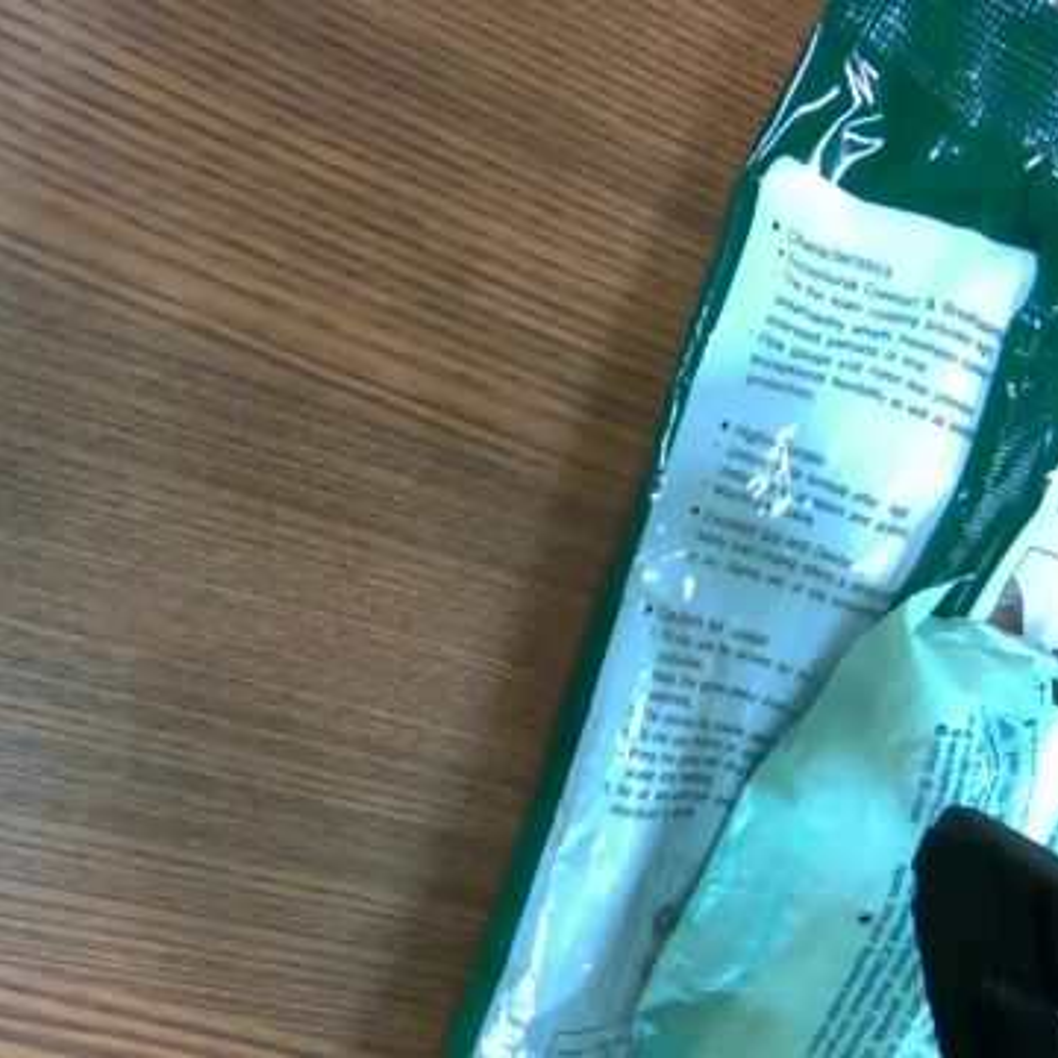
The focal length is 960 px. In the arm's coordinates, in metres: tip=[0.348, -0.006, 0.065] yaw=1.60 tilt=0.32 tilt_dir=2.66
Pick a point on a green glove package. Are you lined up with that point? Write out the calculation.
Green glove package: at (1015, 392)
Spot straight below the gripper: (345, 641)
Offset right in the picture ~ 0.117 m
Offset up in the picture ~ 0.046 m
Picture right, in the arm's axes = (cos(yaw), sin(yaw)) = (cos(1.60), sin(1.60)) = (-0.029, 1.000)
Picture up, in the arm's axes = (-sin(yaw), cos(yaw)) = (-1.000, -0.029)
Move = offset right * picture right + offset up * picture up = 0.117 * (-0.029, 1.000) + 0.046 * (-1.000, -0.029) = (-0.049, 0.116) m
New position = tip + move = (0.348, -0.006) + (-0.049, 0.116) = (0.299, 0.110) m
Distance to move = sqrt((-0.049)**2 + 0.116**2) = 0.126 m
Lined up (within 0.02 m)? 0.126 >= 0.02, so no
